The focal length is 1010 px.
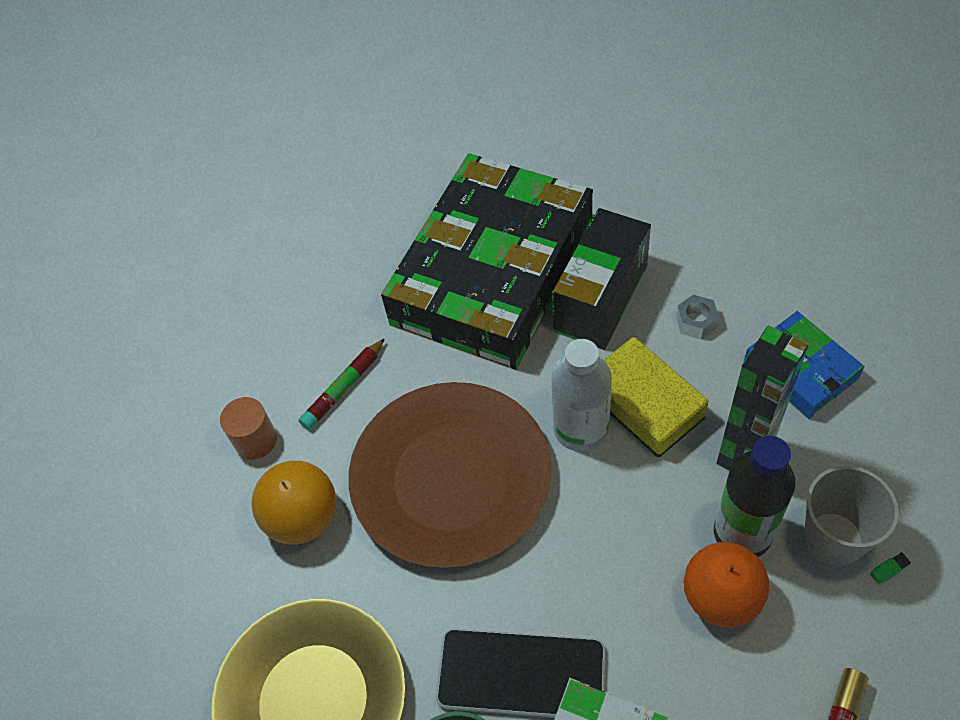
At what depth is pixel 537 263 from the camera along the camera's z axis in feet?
3.467

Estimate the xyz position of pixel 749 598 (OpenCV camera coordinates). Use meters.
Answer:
(0.227, 0.201, 0.852)

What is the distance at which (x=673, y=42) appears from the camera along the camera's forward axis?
1.302 m

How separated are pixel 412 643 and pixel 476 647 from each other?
0.197 ft

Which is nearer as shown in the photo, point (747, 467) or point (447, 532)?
point (747, 467)

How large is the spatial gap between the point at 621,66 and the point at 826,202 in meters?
0.322

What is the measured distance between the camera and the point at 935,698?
33.61 inches

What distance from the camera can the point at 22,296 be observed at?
3.830ft

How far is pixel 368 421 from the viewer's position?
1.042 m

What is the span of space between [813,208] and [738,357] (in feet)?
0.728

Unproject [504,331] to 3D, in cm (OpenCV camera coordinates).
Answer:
(2.5, -2.9, 101.5)

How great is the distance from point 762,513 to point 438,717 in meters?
0.313

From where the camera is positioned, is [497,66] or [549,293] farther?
[497,66]

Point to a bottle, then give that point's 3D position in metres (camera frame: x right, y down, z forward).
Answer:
[756,496], at (0.227, 0.112, 0.829)

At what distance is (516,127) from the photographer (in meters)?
1.245

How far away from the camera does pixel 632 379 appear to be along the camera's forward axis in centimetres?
100.1

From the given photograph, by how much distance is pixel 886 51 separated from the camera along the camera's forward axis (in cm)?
126.2

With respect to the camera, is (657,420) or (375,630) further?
(657,420)
